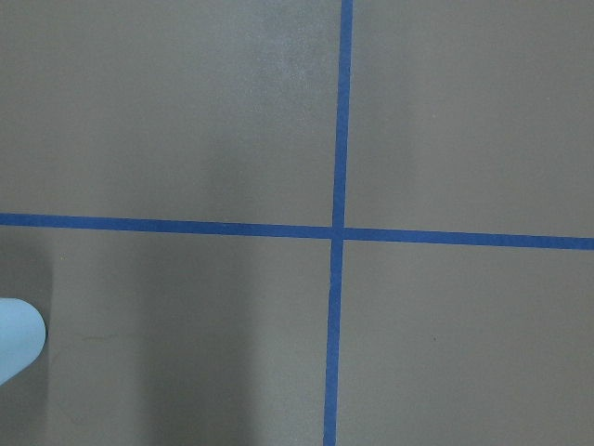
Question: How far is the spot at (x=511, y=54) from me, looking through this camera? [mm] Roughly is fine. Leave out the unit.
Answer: 375

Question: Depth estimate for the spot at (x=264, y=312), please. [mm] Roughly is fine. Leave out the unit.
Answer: 356

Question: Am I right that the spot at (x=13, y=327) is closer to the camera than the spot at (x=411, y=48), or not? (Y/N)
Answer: Y

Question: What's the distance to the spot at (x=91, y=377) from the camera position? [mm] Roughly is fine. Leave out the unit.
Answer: 349

